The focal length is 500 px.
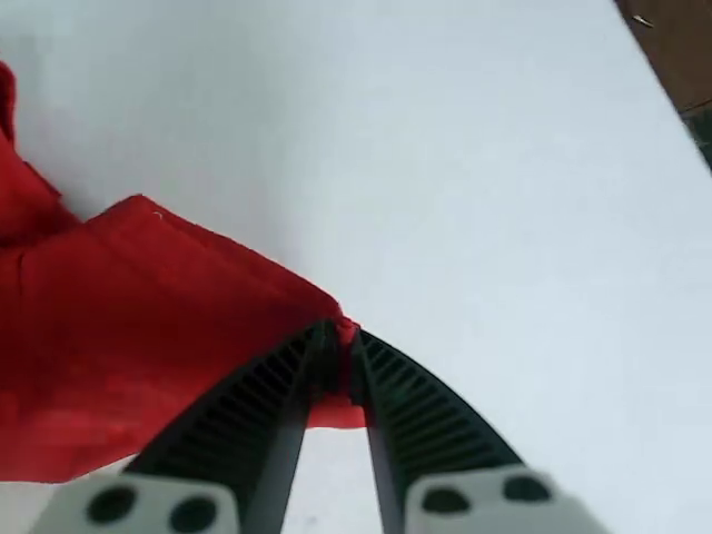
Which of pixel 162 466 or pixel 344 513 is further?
pixel 344 513

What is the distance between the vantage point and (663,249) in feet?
0.929

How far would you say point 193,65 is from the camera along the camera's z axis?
0.219 meters

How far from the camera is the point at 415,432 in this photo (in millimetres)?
94

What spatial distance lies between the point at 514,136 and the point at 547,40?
0.055 m

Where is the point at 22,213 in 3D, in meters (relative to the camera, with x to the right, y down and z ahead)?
(-0.121, -0.019, 0.177)

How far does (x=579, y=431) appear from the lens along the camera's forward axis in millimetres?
268

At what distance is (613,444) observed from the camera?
0.273 meters

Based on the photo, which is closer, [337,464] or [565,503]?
[565,503]

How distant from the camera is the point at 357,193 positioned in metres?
0.238

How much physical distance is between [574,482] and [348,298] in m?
0.157

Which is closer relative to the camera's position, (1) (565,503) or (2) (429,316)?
(1) (565,503)

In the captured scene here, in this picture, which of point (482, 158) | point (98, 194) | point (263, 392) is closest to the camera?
point (263, 392)

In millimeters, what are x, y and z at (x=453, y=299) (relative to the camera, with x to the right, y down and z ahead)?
(43, 16, 251)

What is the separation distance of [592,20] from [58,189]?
0.908ft

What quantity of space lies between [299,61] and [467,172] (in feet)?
0.318

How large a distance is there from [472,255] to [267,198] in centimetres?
10.5

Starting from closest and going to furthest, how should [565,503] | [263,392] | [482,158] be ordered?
[565,503] < [263,392] < [482,158]

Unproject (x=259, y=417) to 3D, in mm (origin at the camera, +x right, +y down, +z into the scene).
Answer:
(-21, 29, 97)

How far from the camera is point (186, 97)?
0.717 feet

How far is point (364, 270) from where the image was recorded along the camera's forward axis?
0.784 feet

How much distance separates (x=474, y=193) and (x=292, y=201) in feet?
0.303

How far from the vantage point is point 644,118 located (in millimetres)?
281
